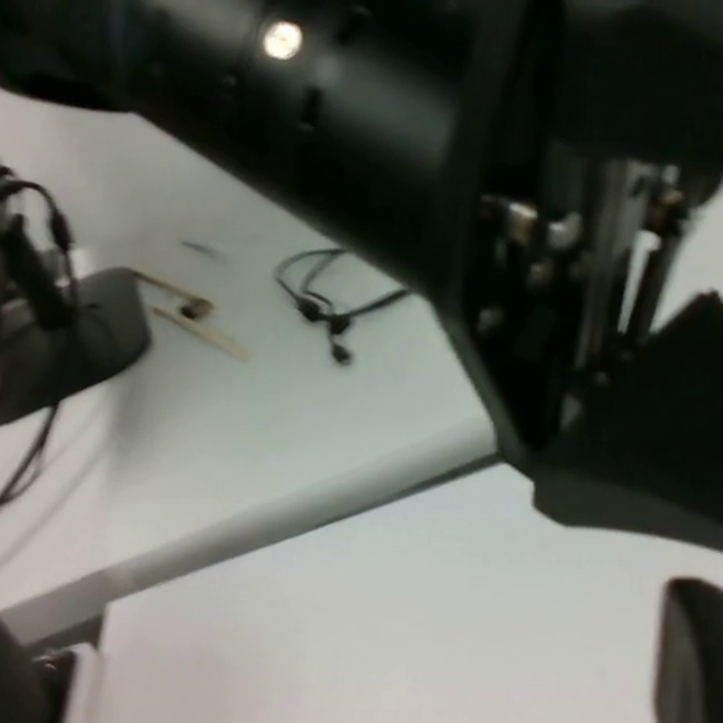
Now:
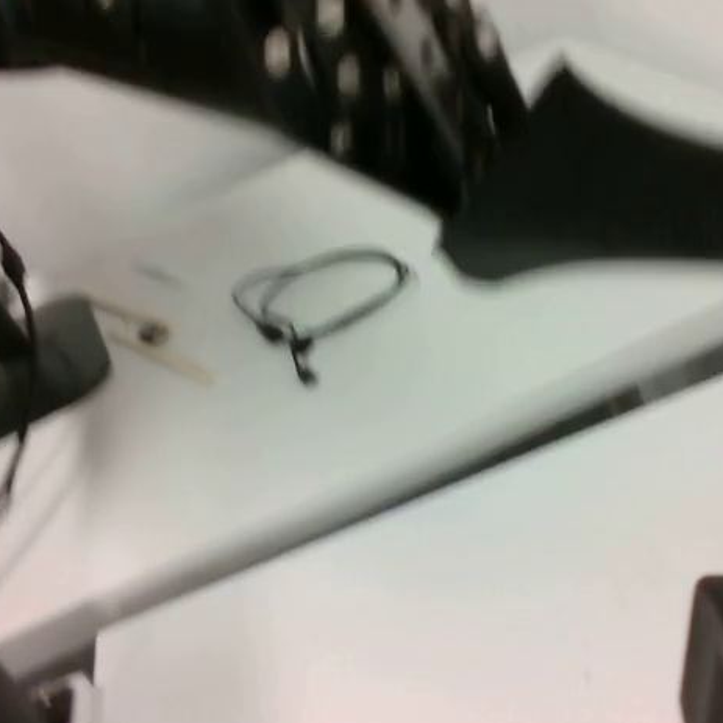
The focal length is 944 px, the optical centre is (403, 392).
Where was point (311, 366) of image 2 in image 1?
[346, 345]
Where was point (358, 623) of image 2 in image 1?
[370, 607]
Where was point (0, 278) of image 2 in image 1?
[50, 247]
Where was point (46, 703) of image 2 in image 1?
[48, 667]
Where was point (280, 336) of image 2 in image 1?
[318, 314]
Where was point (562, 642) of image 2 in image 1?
[580, 638]
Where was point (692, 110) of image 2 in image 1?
out of view
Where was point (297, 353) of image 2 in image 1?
[334, 332]
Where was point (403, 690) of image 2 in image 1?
[410, 678]
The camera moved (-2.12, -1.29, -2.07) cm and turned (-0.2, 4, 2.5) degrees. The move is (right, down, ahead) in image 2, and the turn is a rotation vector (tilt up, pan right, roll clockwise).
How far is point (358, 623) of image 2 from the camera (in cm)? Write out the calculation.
In image 1: (370, 607)
Lens distortion: small
With the camera's turn undone = (370, 607) rotated by (0.2, -4, -2.5) degrees = (313, 607)
Shift in x = 313 − 358 = -45 px
Pixels from centre = 313 − 403 = -90 px
Depth = (focal length × move right − pixels from centre × move ahead) / shift = (944 × (-2.12) − (-90) × (-2.07)) / (-45) = (-2001.28 − 186.3) / (-45) = -2187.58 / (-45) = 48.6 cm
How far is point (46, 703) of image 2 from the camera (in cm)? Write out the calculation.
In image 1: (48, 667)
Lens distortion: small
With the camera's turn undone = (48, 667) rotated by (0.2, -4, -2.5) degrees = (-16, 688)
Shift in x = -16 − 46 = -62 px
Pixels from centre = -16 − 403 = -419 px
Depth = (focal length × move right − pixels from centre × move ahead) / shift = (944 × (-2.12) − (-419) × (-2.07)) / (-62) = (-2001.28 − 867.33) / (-62) = -2868.61 / (-62) = 46.3 cm
